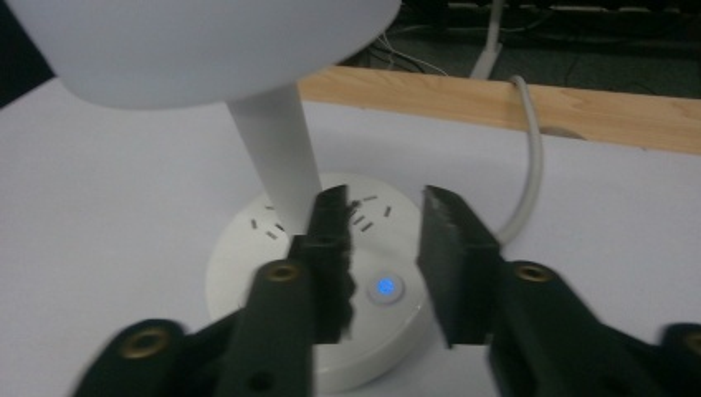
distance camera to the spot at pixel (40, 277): 9 inches
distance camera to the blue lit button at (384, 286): 6 inches
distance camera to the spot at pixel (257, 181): 10 inches
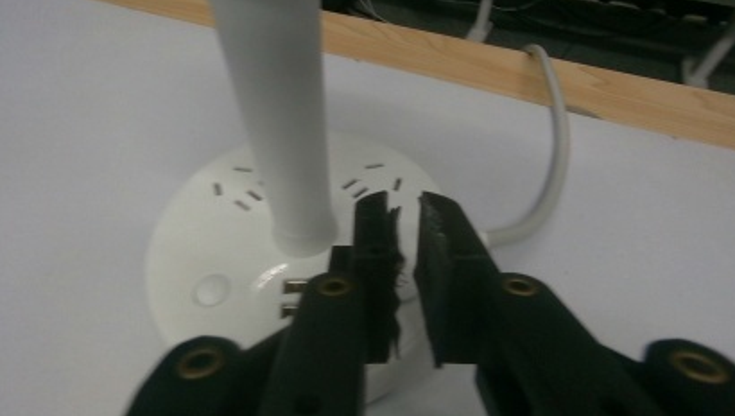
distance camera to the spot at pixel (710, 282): 7 inches
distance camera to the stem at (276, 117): 4 inches
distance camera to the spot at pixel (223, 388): 2 inches
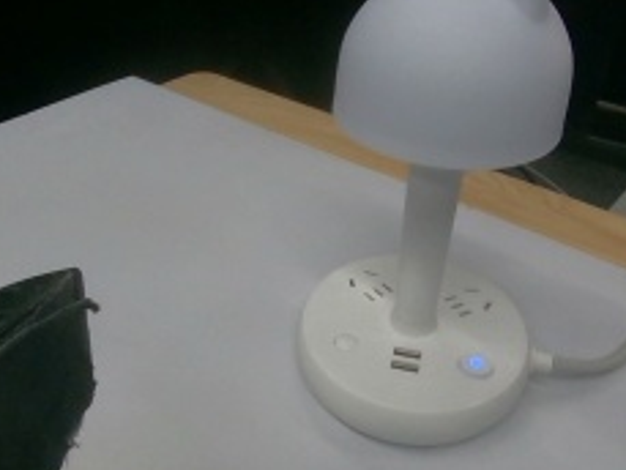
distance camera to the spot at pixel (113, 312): 14 inches
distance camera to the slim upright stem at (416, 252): 11 inches
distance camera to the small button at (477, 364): 11 inches
